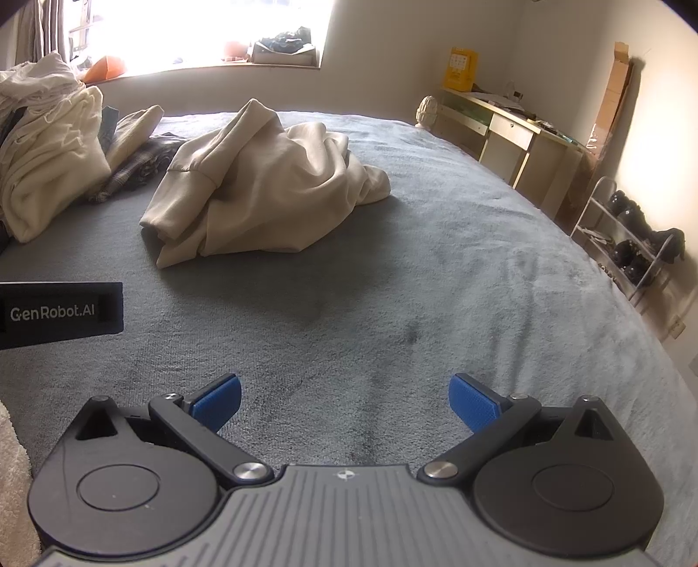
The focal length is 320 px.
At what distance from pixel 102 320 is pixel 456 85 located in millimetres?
1877

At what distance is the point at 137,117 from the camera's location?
491mm

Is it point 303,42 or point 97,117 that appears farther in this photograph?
point 303,42

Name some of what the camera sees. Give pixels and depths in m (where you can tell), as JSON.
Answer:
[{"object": "sweatshirt", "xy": [266, 192], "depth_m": 0.338}, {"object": "desk", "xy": [515, 130], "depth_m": 1.147}, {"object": "shoe rack", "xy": [632, 244]}]

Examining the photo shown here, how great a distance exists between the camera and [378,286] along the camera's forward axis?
14.70 inches

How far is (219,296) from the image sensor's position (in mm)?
321

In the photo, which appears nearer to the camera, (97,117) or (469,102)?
(97,117)

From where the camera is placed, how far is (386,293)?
0.367m

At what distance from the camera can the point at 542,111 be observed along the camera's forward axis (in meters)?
1.319

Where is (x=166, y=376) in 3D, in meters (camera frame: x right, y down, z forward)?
(-0.158, 0.068, 0.246)

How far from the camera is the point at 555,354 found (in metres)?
0.335

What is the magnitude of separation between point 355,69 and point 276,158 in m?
1.472

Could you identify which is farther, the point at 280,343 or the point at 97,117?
the point at 97,117

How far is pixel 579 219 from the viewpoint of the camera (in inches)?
45.56

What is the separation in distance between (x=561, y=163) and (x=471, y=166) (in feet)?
2.573

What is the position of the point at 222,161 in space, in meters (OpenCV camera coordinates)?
(-0.148, -0.164, 0.339)

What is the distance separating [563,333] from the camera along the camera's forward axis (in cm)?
36.7

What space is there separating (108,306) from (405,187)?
1.918 feet
